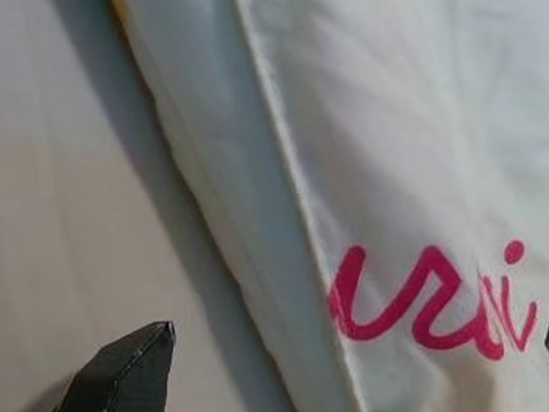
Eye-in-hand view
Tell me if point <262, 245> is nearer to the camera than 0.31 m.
Yes.
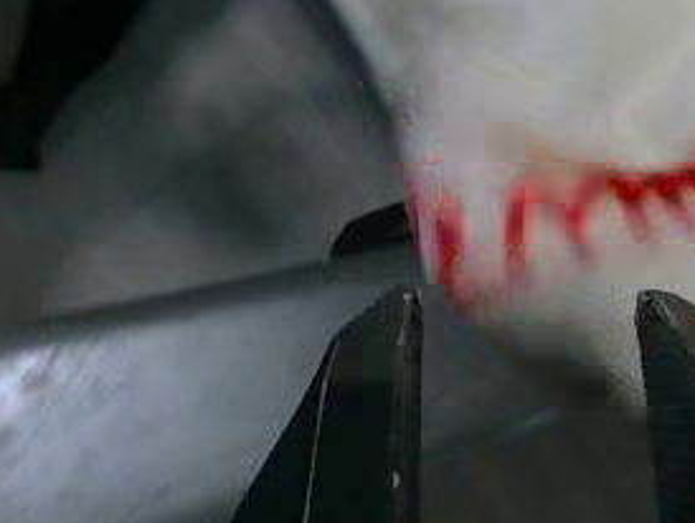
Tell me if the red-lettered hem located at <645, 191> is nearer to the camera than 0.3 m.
Yes.
